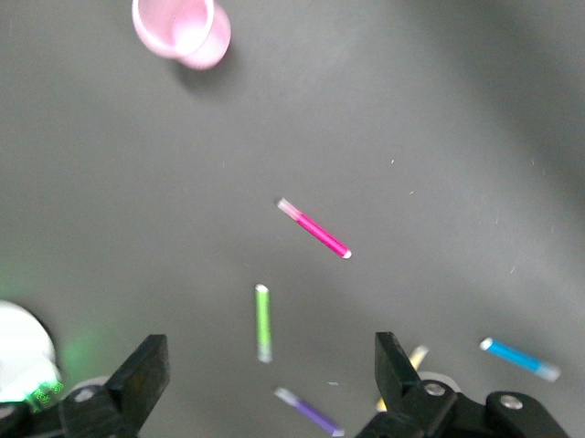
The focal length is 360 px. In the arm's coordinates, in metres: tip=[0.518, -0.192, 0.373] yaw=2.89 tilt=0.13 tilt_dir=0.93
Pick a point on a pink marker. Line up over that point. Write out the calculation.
Pink marker: pixel (285, 205)
Where the gripper would land: (300, 213)
Gap right in the image ≈ -0.021 m
Gap up in the image ≈ 0.012 m
Image right, in the arm's axes = (cos(yaw), sin(yaw)) = (cos(2.89), sin(2.89)) = (-0.969, 0.249)
Image up, in the arm's axes = (-sin(yaw), cos(yaw)) = (-0.249, -0.969)
Move = gap right × image right + gap up × image up = -0.021 × (-0.969, 0.249) + 0.012 × (-0.249, -0.969) = (0.017, -0.017) m
Target = tip + move = (0.518, -0.192) + (0.017, -0.017) = (0.535, -0.209) m
Distance to move = √(0.017² + (-0.017)²) = 0.024 m
Lined up before the move (within 0.02 m)? 0.024 ≥ 0.02, so no
